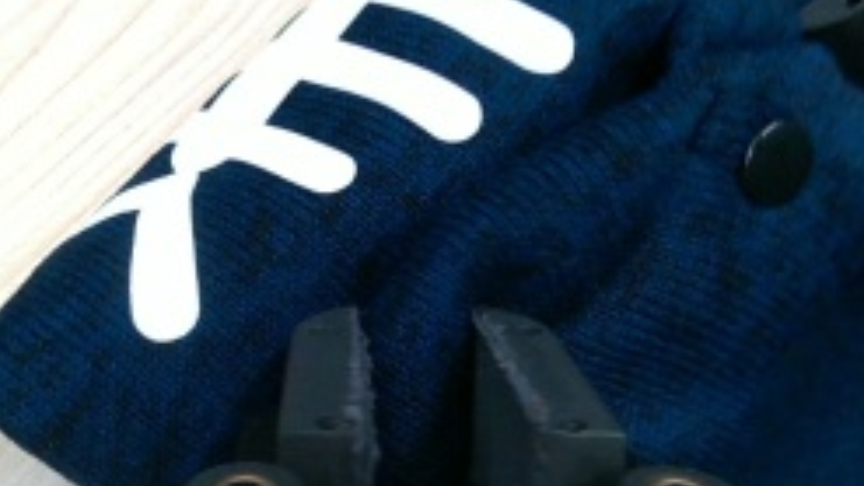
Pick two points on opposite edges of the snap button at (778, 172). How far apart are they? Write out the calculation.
Physical size ~ 1.3 cm
Edge pixels: (778, 120), (778, 204)
Size in pixels = 204 - 120 = 84 px
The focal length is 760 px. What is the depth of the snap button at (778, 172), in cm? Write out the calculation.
Depth = focal length * physical size / size in pixels = 760 * 1.3 / 84 = 11.8 cm
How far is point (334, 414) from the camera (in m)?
0.08
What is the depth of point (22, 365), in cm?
10.0
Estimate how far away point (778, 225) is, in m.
0.11
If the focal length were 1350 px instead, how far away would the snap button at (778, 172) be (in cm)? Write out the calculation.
Depth = focal length * physical size / size in pixels = 1350 * 1.3 / 84 = 20.9 cm
